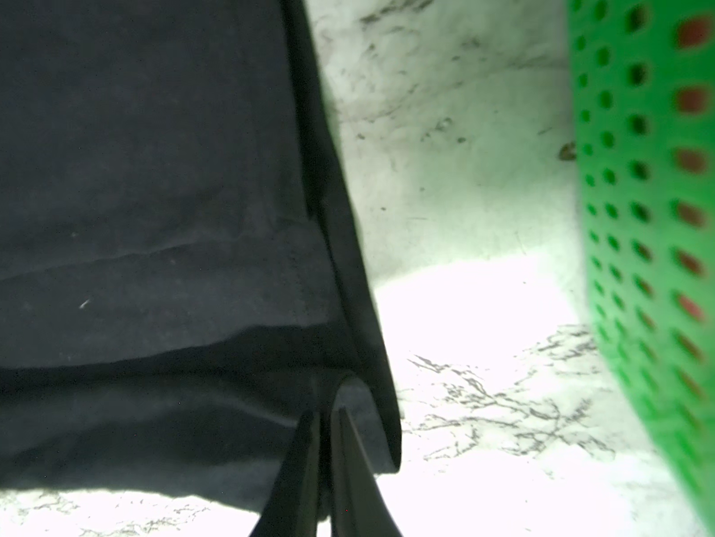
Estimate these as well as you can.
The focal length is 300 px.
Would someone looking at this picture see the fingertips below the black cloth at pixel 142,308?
Yes.
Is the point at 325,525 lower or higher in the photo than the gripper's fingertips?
In the photo, the point at 325,525 appears lower than the gripper's fingertips.
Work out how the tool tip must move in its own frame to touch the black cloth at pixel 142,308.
About 3.1 inches left, 0.6 inches up and 1.7 inches forward.
